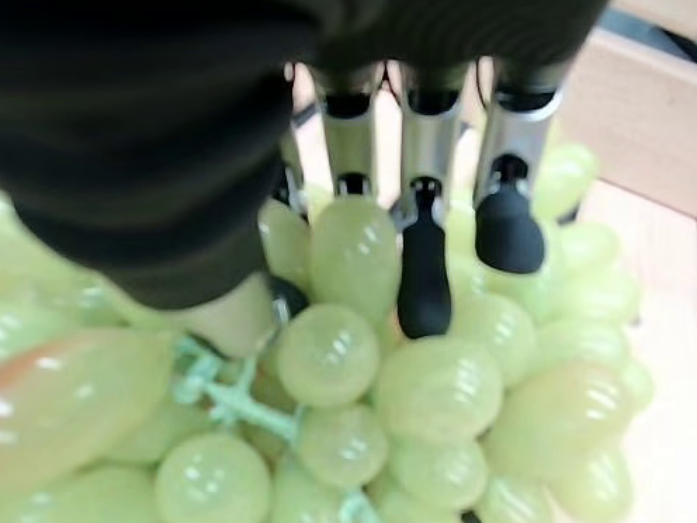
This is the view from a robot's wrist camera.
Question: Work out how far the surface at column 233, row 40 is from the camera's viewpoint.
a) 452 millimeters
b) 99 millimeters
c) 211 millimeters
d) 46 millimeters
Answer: d) 46 millimeters

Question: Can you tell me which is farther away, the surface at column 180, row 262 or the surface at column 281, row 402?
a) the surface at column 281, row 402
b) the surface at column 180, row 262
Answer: a) the surface at column 281, row 402

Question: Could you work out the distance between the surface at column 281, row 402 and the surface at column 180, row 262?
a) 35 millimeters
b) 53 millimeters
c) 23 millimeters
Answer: b) 53 millimeters

